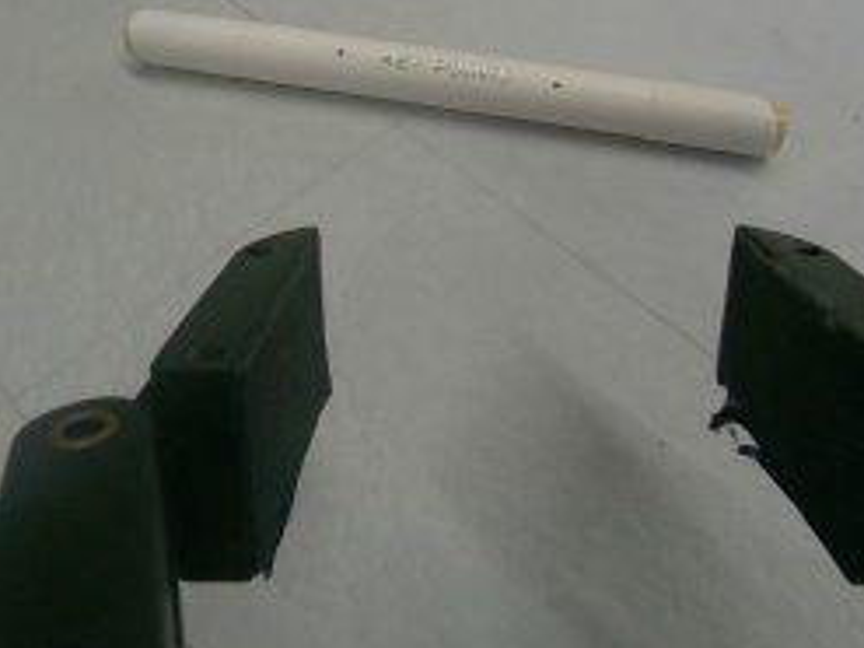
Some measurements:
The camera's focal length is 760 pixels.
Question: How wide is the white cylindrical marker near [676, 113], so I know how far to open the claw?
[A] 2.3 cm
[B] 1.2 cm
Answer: B

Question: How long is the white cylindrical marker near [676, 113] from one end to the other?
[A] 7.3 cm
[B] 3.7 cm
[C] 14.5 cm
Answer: C

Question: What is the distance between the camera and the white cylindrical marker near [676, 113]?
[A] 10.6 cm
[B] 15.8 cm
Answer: B

